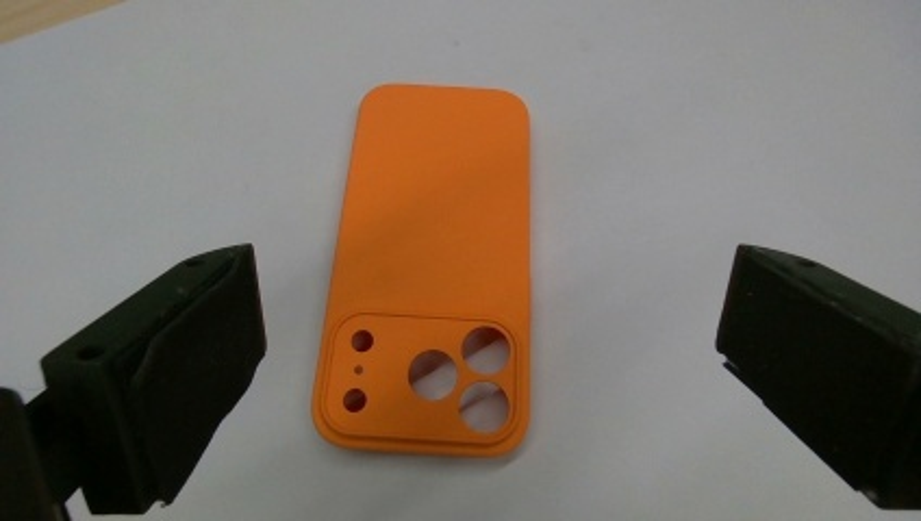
<question>Test: the case at column 435, row 270 width greater than 6 cm?</question>
<answer>yes</answer>
<question>Estimate how far from the lens the case at column 435, row 270 is. Give it in centimeters. Reply in plain English.</question>
<answer>The range from the camera to the case at column 435, row 270 is 17.9 cm.</answer>
